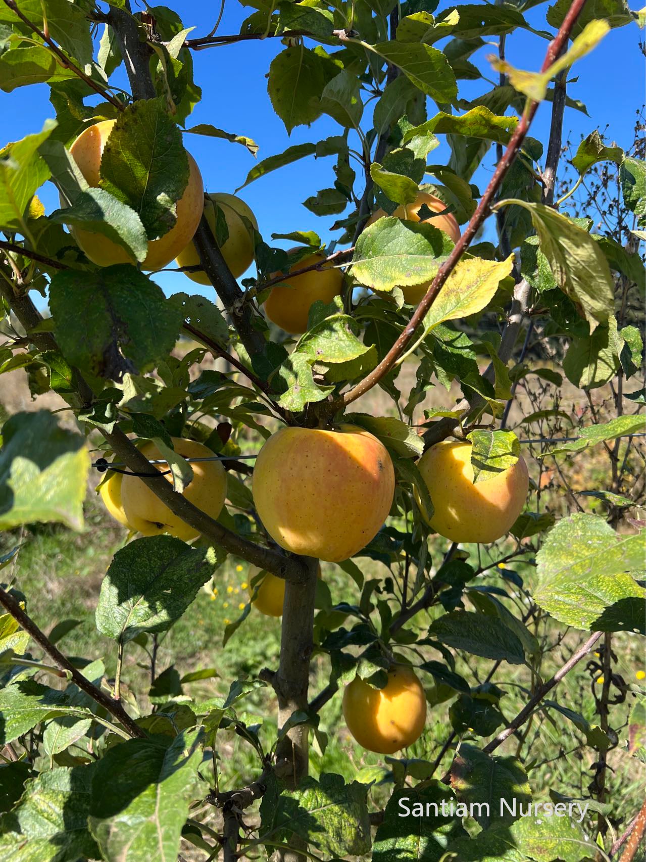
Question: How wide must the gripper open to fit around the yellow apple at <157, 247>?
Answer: 76 mm

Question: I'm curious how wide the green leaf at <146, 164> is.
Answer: 43 mm

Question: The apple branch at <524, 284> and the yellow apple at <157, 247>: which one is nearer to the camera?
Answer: The yellow apple

